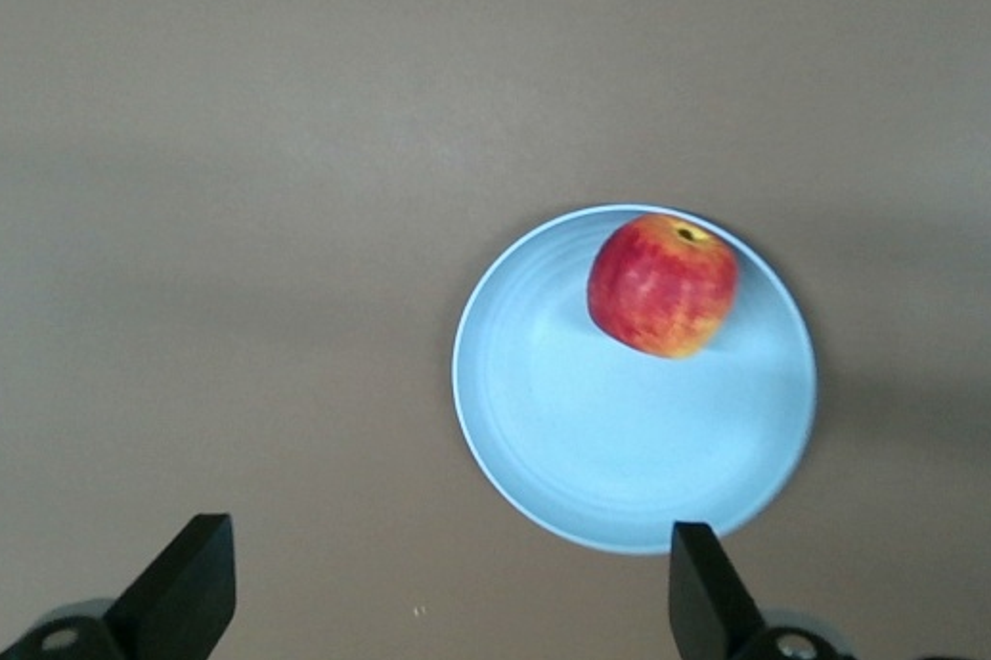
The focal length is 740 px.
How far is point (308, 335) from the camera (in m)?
0.485
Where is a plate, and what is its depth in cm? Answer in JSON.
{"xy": [609, 460], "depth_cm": 44.1}
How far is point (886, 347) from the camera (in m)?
0.404
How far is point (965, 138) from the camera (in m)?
0.382
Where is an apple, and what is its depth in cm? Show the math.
Position in the image: (662, 284)
Edges: (600, 255), (726, 318)
Span in the image = √((726 - 600)² + (318 - 255)²) = 141 px
Physical span ≈ 6.9 cm
Depth = focal length · physical span / span in the image = 740 · 6.9 / 141 = 36.2 cm
